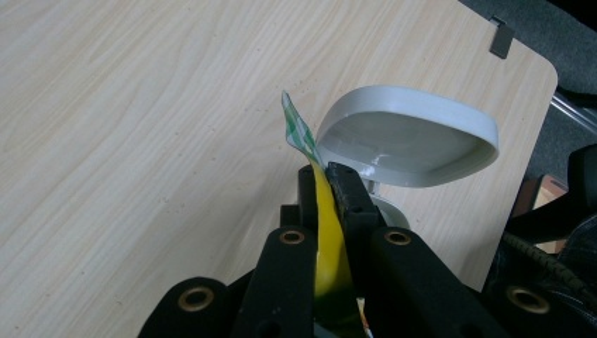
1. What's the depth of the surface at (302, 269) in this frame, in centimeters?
Roughly 6.2 centimeters from the viewpoint.
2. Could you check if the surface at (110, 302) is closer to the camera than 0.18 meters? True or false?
false
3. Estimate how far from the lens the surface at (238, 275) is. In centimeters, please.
Approximately 25.5 centimeters.
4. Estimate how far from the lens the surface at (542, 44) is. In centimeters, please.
Roughly 122.7 centimeters from the viewpoint.
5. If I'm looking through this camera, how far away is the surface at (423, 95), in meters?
That's 0.113 meters.
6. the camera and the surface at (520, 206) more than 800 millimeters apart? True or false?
true
